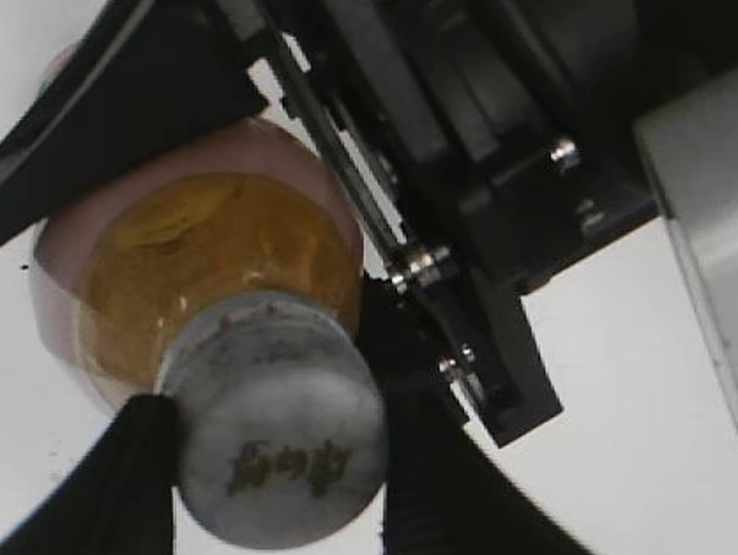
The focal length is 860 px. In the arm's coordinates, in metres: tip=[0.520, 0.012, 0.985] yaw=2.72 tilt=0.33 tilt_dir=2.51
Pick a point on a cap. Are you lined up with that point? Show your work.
Cap: at (274, 437)
Where the gripper would land: (283, 462)
Offset right in the image: about -0.004 m
Offset up in the image: about 0.010 m
Image right, in the arm's axes = (cos(yaw), sin(yaw)) = (cos(2.72), sin(2.72)) = (-0.912, 0.409)
Image up, in the arm's axes = (-sin(yaw), cos(yaw)) = (-0.409, -0.912)
Move = offset right * image right + offset up * image up = -0.004 * (-0.912, 0.409) + 0.010 * (-0.409, -0.912) = (0.000, -0.011) m
Target = tip + move = (0.520, 0.012) + (0.000, -0.011) = (0.520, 0.001) m
Distance to move = sqrt(0.000^2 + (-0.011)^2) = 0.011 m
Lined up (within 0.02 m)? 0.011 < 0.02, so yes
